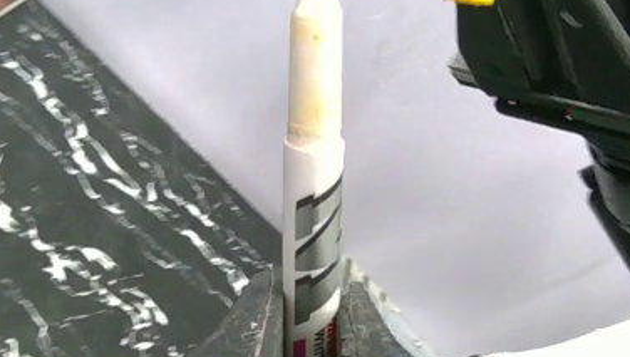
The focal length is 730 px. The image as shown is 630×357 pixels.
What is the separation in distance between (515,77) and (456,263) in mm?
591

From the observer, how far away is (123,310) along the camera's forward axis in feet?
1.595

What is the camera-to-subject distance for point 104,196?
54.5 cm

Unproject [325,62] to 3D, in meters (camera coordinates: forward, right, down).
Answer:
(0.112, 0.002, -0.018)

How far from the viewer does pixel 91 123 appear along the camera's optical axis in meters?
0.593

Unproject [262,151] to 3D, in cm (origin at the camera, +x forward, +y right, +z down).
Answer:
(73.5, -5.3, -2.6)

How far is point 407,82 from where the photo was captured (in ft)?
2.269

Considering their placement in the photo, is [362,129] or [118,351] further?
[362,129]

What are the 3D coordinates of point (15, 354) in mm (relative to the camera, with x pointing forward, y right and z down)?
(400, -167, 98)

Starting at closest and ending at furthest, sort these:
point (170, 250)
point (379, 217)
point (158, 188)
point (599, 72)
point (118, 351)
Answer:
point (599, 72) < point (118, 351) < point (170, 250) < point (158, 188) < point (379, 217)

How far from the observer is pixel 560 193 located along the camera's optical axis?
0.727 m

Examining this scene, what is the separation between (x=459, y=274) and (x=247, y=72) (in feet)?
1.020

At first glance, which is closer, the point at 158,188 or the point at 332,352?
the point at 332,352

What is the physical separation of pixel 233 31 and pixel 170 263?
0.243 m

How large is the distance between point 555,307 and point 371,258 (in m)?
0.210

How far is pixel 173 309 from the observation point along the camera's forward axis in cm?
52.6

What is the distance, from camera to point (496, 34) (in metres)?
0.190

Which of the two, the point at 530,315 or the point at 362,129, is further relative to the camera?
the point at 530,315

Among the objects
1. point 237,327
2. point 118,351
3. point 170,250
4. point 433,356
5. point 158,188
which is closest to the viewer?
point 237,327

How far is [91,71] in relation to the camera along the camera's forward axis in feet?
2.102

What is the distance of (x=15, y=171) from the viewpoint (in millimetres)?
490

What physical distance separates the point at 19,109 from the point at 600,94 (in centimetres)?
45.2

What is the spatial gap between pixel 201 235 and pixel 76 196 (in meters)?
0.126
